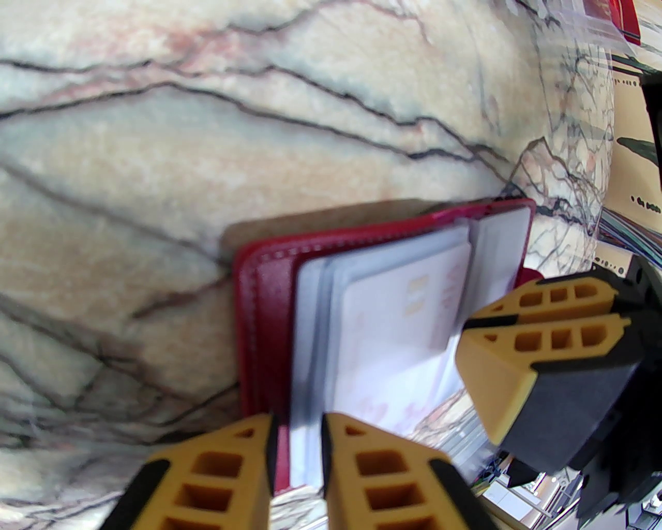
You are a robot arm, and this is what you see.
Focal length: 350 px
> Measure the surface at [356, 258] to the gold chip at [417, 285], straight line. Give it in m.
approx 0.027 metres
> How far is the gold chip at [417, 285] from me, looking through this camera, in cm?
Roughly 9.3 centimetres from the viewpoint.
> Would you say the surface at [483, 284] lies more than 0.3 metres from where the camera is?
No
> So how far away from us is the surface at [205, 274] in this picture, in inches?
I'd estimate 2.7 inches.
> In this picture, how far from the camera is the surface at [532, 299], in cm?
Somewhere near 10.6 centimetres.
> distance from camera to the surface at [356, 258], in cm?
The surface at [356, 258] sits about 7.7 centimetres away.
